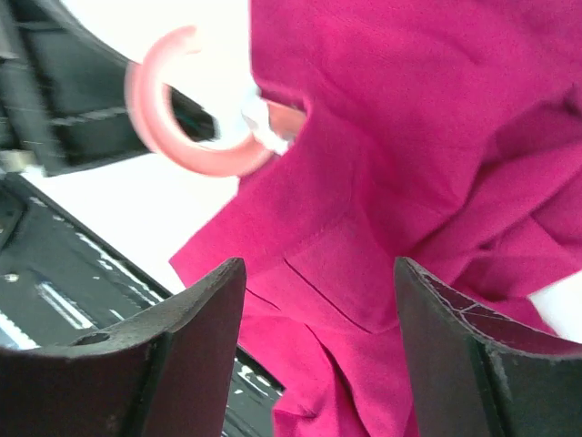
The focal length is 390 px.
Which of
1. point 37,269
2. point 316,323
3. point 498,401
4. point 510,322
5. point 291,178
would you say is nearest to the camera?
point 498,401

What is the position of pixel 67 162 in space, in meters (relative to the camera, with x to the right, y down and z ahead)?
(-0.103, -0.026, 0.190)

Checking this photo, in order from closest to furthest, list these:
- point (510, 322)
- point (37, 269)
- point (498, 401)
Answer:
point (498, 401) → point (510, 322) → point (37, 269)

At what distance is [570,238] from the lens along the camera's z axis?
0.773ft

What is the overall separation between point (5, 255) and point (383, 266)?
15.74 inches

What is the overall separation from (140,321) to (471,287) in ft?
0.709

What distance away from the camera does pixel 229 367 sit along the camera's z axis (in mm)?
124

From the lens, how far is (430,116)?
0.226 meters

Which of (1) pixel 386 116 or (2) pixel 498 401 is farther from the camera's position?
(1) pixel 386 116

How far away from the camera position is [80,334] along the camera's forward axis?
15.25 inches

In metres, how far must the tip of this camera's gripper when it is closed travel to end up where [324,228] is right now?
0.055

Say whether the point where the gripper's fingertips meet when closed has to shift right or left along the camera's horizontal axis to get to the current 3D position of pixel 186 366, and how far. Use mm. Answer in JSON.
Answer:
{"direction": "left", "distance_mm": 33}

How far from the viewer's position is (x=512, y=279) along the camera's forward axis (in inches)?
9.56

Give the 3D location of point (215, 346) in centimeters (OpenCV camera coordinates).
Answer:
(-2.0, 3.4, 10.7)

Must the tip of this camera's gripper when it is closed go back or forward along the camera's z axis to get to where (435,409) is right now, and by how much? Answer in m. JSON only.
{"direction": "back", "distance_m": 0.058}

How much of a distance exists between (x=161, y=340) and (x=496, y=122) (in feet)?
0.716

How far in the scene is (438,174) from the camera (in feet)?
0.739

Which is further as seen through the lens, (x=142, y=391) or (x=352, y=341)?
(x=352, y=341)

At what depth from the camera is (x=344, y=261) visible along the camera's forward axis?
20.6cm

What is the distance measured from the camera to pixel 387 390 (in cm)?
22.1

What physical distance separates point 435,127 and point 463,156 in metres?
0.024

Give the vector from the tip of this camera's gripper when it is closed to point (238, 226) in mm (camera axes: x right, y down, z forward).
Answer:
(-37, -13, 52)

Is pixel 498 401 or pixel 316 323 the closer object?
pixel 498 401

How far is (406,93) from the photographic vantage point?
229mm

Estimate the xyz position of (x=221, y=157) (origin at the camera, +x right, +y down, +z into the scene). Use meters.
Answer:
(-0.036, -0.032, 0.211)

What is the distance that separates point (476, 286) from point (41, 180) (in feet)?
1.389

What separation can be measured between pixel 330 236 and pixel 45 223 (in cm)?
33.9
